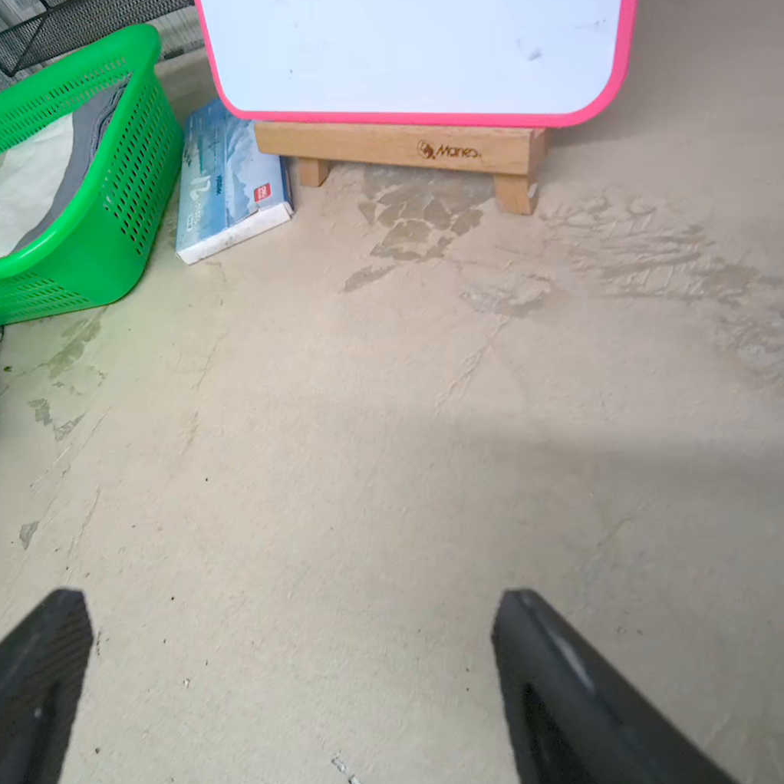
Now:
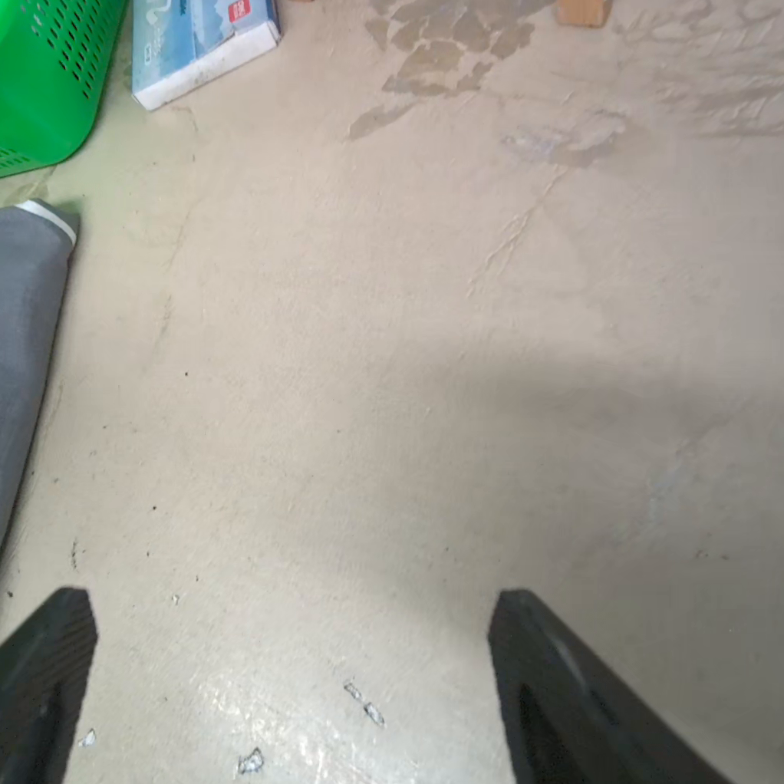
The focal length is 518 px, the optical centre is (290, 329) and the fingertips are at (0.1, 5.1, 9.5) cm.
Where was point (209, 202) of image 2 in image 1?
[232, 337]
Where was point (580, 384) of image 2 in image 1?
[522, 488]
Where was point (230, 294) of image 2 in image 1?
[246, 412]
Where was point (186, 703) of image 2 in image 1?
[190, 783]
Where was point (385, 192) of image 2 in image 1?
[371, 333]
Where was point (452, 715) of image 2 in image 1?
out of view
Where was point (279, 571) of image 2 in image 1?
[278, 653]
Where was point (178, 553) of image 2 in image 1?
[190, 639]
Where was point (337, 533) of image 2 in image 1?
[328, 618]
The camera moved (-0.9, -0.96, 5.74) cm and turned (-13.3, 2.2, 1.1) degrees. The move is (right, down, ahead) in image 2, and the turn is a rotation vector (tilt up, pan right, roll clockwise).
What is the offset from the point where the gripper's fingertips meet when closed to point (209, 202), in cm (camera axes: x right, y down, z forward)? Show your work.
In image 1: (232, 337)
Lens distortion: small, but non-square pixels can throw off triangulation
Depth ≈ 29.4 cm
Right of the camera ≈ -4.6 cm
Down from the camera ≈ -6.7 cm
Offset = (right, down, depth) - fingertips = (-4.6, -6.7, 29.4) - (0.1, 5.1, 9.5) = (-4.7, -11.8, 19.9) cm
Is that point where the fingertips would close? no
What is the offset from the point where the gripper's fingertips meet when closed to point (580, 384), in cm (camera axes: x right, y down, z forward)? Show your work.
In image 1: (522, 488)
Lens distortion: small
Corrected for the turn = (522, 488) rotated by (13.3, -2.2, -1.1) degrees = (491, 358)
Shift in x = 491 - 580 = -89 px
Pixels from centre = 491 - 290 = 201 px
Depth = (focal length · move right - pixels from centre · move ahead) / shift = (518 · (-0.9) - 201 · 5.74) / (-89) = (-466.2 - 1153.74) / (-89) = -1619.94 / (-89) = 18.2 cm
Right of the camera = (x - centre x) · depth / focal length = (580 - 290) · 18.2 / 518 = 10.2 cm
Down from the camera = (y - centre y) · depth / focal length = (384 - 329) · 18.2 / 518 = 1.9 cm
Offset = (right, down, depth) - fingertips = (10.2, 1.9, 18.2) - (0.1, 5.1, 9.5) = (10.1, -3.2, 8.7) cm
Is that point where the fingertips would close? no
